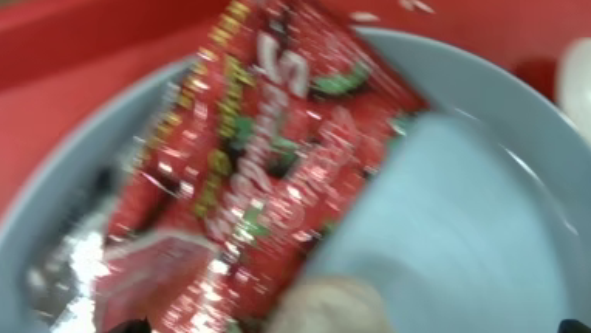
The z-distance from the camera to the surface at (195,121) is 11.6 cm.
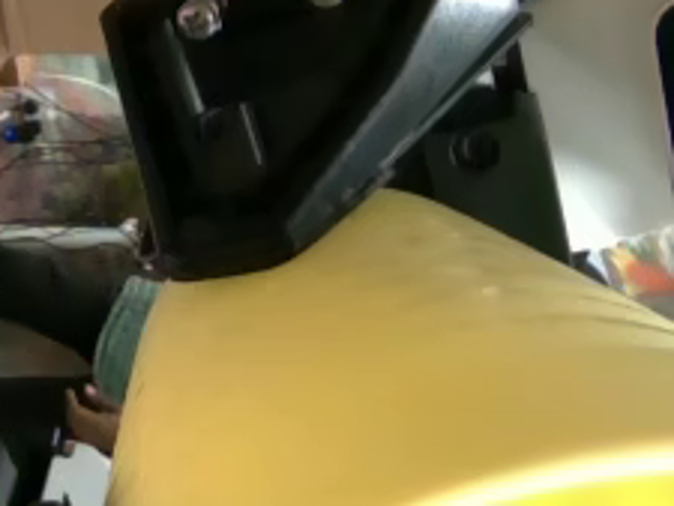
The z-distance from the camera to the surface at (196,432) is 8.2 cm.
